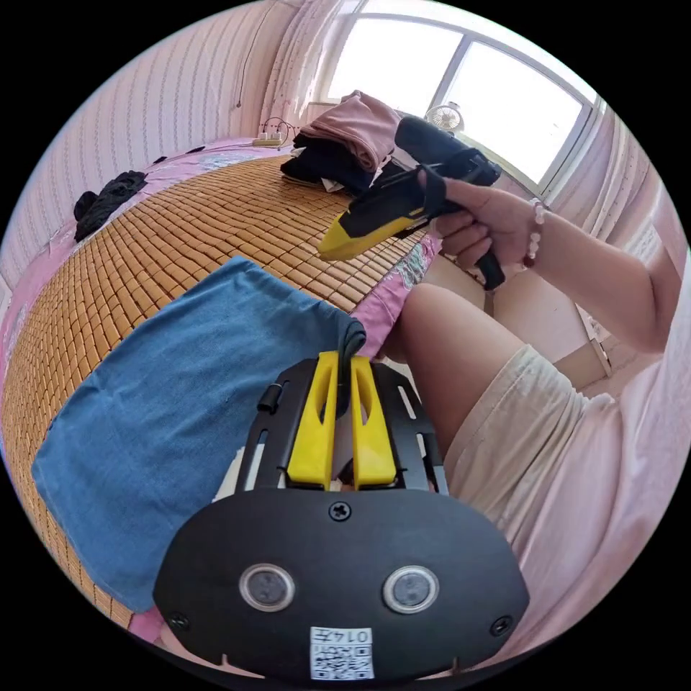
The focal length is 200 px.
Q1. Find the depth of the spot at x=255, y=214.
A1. About 37.1 cm.

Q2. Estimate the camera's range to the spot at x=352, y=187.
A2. 46.9 cm, roughly.

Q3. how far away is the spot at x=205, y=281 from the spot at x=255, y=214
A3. About 25.0 cm apart.

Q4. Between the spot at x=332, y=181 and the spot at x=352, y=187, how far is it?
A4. ~6.2 cm

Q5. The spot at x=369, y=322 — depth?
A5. The spot at x=369, y=322 sits about 31.1 cm away.

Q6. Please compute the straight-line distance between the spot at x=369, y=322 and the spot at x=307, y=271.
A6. About 13.2 cm apart.

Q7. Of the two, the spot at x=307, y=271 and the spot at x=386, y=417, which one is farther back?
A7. The spot at x=307, y=271, by depth.

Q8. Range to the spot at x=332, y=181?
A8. About 46.3 cm from the camera.

